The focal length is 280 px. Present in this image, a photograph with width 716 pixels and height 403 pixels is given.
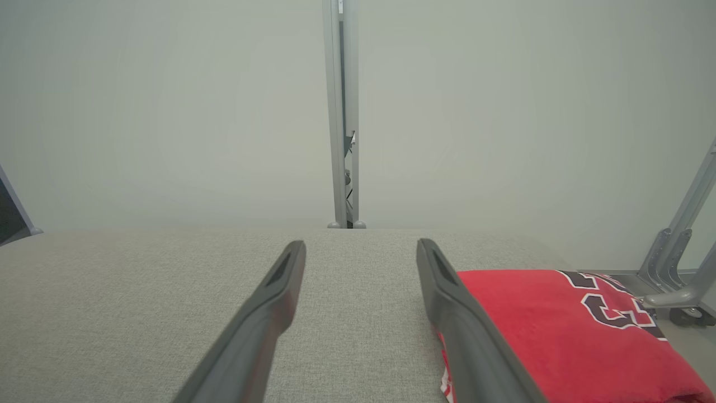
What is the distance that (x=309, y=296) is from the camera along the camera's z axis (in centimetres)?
33.8

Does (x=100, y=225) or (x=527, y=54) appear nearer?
(x=527, y=54)

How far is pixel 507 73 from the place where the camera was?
0.640 m

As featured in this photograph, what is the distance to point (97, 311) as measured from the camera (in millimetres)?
319

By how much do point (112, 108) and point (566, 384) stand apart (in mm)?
1022

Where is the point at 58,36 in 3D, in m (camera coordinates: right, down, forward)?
(-0.719, -0.452, 0.621)

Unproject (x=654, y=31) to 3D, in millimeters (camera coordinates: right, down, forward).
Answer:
(680, -437, 578)

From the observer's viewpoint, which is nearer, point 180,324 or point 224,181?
point 180,324

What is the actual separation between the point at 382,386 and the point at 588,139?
808 mm

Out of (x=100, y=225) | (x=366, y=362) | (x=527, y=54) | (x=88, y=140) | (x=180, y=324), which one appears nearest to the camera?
(x=366, y=362)

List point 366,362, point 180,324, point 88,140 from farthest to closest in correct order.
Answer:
point 88,140 → point 180,324 → point 366,362

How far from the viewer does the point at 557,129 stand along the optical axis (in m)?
0.683

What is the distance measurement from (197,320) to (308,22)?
0.649 metres

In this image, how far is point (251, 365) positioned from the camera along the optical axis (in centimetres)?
6.3

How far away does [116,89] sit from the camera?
2.221 ft

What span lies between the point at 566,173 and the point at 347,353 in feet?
2.551

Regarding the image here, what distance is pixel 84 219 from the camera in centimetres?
82.4

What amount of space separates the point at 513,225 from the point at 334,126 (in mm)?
580

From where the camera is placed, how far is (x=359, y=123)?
27.94 inches

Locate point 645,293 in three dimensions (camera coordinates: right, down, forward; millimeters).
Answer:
(904, 220, 824)

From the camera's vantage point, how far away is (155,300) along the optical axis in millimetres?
334

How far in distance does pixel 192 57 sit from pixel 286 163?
1.061 feet

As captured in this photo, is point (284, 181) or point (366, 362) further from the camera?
point (284, 181)
